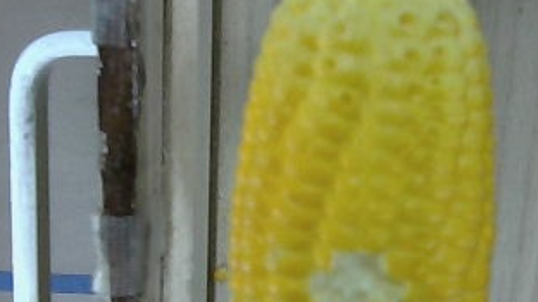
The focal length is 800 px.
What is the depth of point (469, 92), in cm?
12.0
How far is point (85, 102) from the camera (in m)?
0.373
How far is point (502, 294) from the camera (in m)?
0.269
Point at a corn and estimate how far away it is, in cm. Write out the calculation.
Pixel: (368, 173)
Opposite edges: (238, 163), (493, 183)
Apparent span = sqrt((493 - 238)**2 + (183 - 163)**2) = 256 px
Physical span ~ 4.0 cm
Distance from the camera = focal length * physical span / apparent span = 800 * 4.0 / 256 = 12.5 cm
